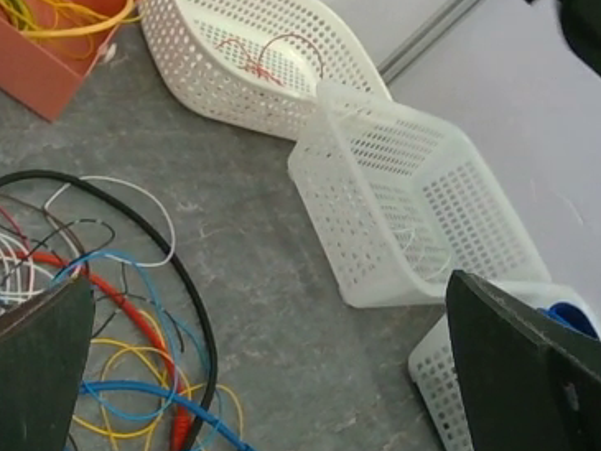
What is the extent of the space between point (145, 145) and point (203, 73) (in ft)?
0.312

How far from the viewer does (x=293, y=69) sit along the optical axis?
3.019 feet

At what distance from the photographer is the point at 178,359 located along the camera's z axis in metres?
0.490

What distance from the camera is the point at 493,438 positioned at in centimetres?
11.9

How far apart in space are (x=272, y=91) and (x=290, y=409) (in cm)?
31.2

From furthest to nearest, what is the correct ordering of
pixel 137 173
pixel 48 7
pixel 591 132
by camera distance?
pixel 591 132 > pixel 48 7 > pixel 137 173

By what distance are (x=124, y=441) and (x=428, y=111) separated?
774 millimetres

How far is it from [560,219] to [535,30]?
27.8 centimetres

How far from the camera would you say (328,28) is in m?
0.925

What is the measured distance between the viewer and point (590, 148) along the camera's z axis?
874 mm

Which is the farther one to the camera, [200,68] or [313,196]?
[313,196]

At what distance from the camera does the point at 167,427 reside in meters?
0.447

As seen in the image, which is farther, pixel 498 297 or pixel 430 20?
pixel 430 20

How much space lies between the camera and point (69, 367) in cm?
13.1

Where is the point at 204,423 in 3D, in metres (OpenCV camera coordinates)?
(-0.070, 0.145, 0.474)

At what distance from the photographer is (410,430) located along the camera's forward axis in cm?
63.5

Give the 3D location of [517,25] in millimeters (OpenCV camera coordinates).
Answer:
(319, -295, 953)

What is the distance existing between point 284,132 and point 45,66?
1.038ft

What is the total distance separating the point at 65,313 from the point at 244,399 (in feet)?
1.327

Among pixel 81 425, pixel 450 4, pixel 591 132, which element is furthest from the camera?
pixel 450 4

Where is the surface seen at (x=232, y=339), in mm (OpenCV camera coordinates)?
(-57, 95, 541)

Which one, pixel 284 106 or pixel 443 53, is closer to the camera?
pixel 284 106

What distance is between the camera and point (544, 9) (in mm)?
928
